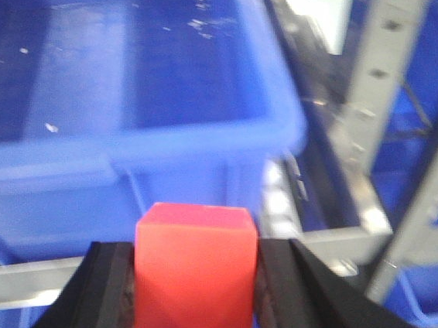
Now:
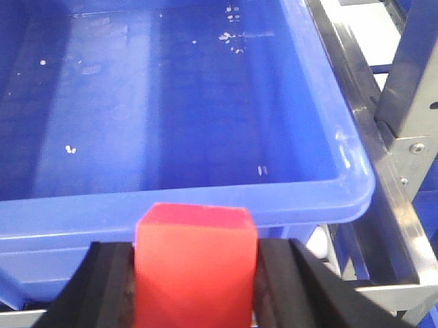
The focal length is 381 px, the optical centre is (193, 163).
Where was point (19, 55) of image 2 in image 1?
[2, 44]
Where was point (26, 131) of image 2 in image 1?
[10, 112]
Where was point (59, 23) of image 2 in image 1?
[39, 15]
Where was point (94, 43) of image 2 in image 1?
[72, 32]
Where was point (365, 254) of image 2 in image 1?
[323, 211]
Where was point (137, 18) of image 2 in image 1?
[113, 8]
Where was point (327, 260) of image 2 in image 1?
[287, 215]
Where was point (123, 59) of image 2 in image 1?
[100, 46]
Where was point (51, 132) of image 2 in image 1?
[33, 113]
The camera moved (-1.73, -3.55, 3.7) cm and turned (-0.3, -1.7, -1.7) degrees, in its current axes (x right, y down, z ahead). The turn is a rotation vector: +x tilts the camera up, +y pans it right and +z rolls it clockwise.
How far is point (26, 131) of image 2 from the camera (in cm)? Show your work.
In image 1: (10, 112)
Lens distortion: small
Corrected for the turn = (10, 112) rotated by (0.3, 1.7, 1.7) degrees = (25, 106)
Shift in y = 106 − 131 = -25 px
Pixels from centre = 106 − 163 = -57 px
Depth = (focal length × move down − pixels from centre × move ahead) ÷ shift = (381 × (-3.55) − (-57) × 3.7) ÷ (-25) = (-1352.55 − (-210.9)) ÷ (-25) = -1141.65 ÷ (-25) = 45.7 cm
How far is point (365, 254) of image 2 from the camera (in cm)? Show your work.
In image 1: (323, 211)
Lens distortion: small
Corrected for the turn = (323, 211) rotated by (0.3, 1.7, 1.7) degrees = (334, 214)
Shift in y = 214 − 254 = -40 px
Pixels from centre = 214 − 163 = 51 px
Depth = (focal length × move down − pixels from centre × move ahead) ÷ shift = (381 × (-3.55) − 51 × 3.7) ÷ (-40) = (-1352.55 − 188.7) ÷ (-40) = -1541.25 ÷ (-40) = 38.5 cm
